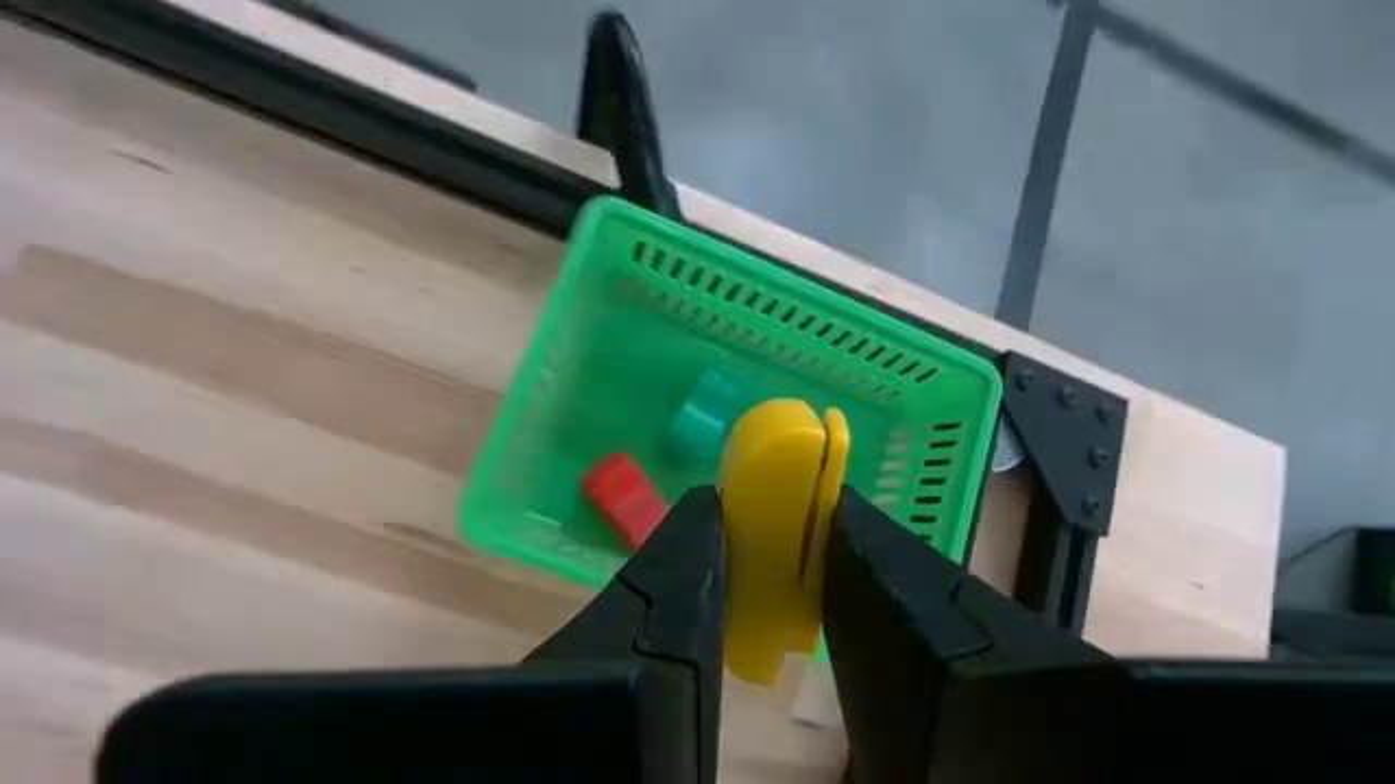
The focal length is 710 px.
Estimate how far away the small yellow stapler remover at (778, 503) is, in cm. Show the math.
Physical size ≈ 4.5 cm
Opposite edges: (751, 683), (794, 399)
Size in pixels = sqrt((794 - 751)^2 + (683 - 399)^2) = 287 px
Depth = focal length * physical size / size in pixels = 710 * 4.5 / 287 = 11.1 cm
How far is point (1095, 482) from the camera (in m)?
0.29
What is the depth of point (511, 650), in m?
0.24
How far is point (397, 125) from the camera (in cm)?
25.7
